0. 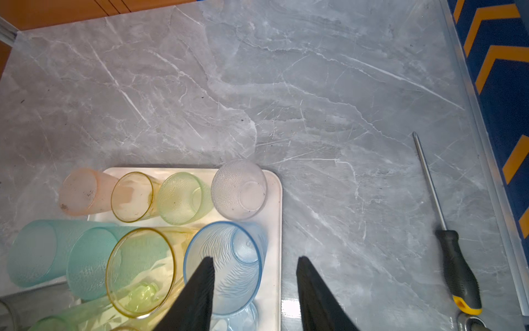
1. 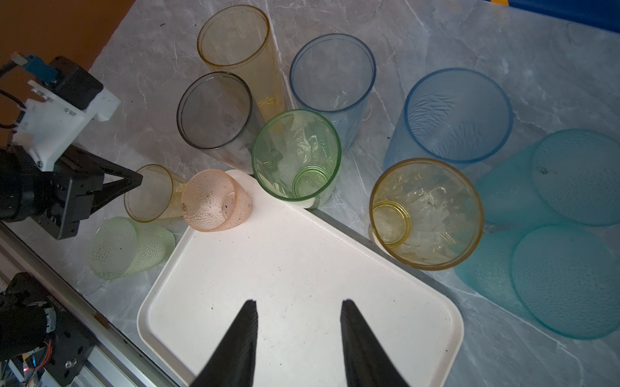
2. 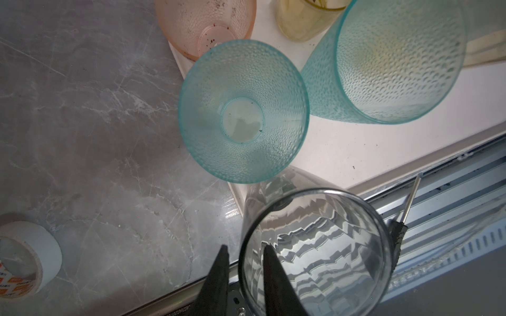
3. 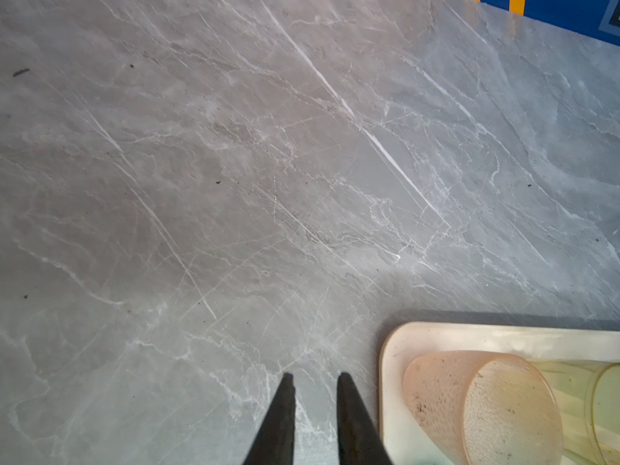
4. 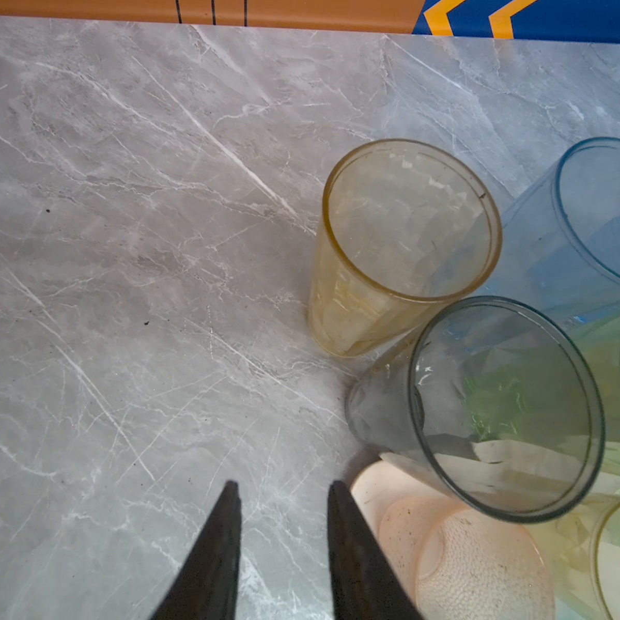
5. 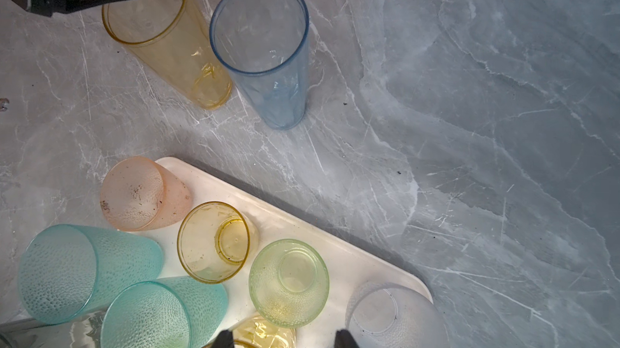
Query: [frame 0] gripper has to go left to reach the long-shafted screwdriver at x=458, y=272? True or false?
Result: False
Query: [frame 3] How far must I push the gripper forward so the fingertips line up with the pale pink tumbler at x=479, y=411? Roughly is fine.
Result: Approximately 67 millimetres
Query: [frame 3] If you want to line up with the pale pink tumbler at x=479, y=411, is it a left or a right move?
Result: Right
